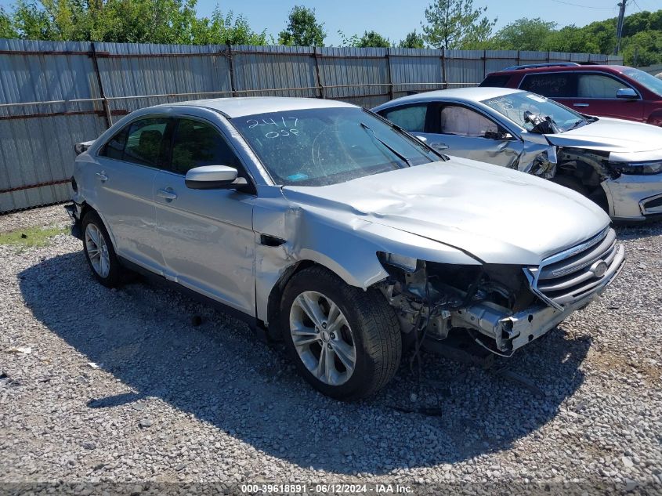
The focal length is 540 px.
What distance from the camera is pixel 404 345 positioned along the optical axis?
10.7 ft

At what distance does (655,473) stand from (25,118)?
31.7 feet

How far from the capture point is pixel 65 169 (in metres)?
9.51

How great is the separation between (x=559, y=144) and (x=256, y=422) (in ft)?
16.2

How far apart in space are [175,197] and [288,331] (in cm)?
145

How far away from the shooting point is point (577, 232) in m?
3.25

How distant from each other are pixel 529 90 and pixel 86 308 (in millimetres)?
8183

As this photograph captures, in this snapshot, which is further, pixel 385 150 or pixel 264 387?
pixel 385 150

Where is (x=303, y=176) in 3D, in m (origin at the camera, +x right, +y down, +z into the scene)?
(-0.18, -0.48, 3.64)

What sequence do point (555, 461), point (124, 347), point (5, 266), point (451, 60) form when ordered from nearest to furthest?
point (555, 461) < point (124, 347) < point (5, 266) < point (451, 60)

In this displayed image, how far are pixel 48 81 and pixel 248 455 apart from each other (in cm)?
854

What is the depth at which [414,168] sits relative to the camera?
4.09 meters

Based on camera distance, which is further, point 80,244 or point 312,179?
point 80,244

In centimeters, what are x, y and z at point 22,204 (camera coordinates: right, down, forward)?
(-518, -74, 909)

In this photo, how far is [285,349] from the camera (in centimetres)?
404

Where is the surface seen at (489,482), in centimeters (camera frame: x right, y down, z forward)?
(77, 114, 264)

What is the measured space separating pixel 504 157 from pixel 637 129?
196cm

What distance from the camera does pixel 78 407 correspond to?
348 centimetres

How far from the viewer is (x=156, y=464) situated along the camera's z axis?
2902mm

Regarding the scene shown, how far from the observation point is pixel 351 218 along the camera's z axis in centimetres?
314

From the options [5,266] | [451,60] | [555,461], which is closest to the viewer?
[555,461]

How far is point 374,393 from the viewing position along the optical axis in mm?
3266

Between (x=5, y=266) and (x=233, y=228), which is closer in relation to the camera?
(x=233, y=228)
